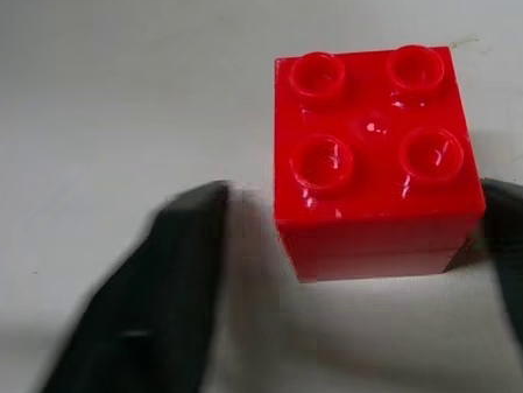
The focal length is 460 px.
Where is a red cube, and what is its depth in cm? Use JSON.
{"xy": [380, 197], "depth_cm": 7.5}
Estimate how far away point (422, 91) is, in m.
0.08
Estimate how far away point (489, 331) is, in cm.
9.0
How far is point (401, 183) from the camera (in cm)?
7.6
